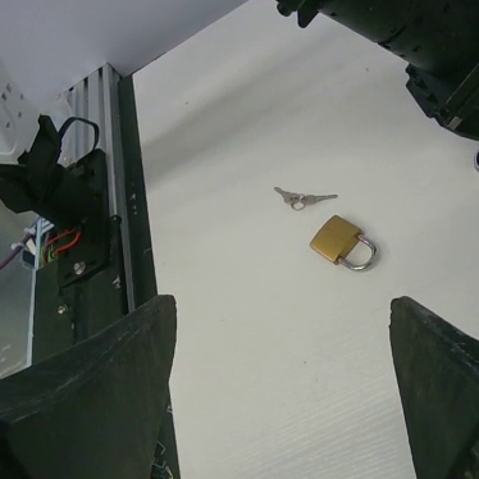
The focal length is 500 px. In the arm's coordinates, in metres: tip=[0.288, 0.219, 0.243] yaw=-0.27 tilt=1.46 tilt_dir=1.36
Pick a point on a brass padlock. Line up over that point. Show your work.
Brass padlock: at (338, 236)
Going straight down, the gripper lands at: (435, 450)
Gap right in the picture ≈ -0.053 m
Gap up in the picture ≈ 0.175 m
Picture right, in the arm's axes = (cos(yaw), sin(yaw)) = (cos(-0.27), sin(-0.27)) = (0.964, -0.267)
Picture up, in the arm's axes = (-sin(yaw), cos(yaw)) = (0.267, 0.964)
Move = gap right × picture right + gap up × picture up = -0.053 × (0.964, -0.267) + 0.175 × (0.267, 0.964) = (-0.004, 0.183) m
New position = tip + move = (0.288, 0.219) + (-0.004, 0.183) = (0.284, 0.402) m
Length of the move = √((-0.004)² + 0.183²) = 0.183 m
Lined up before the move (within 0.02 m)? 0.183 ≥ 0.02, so no
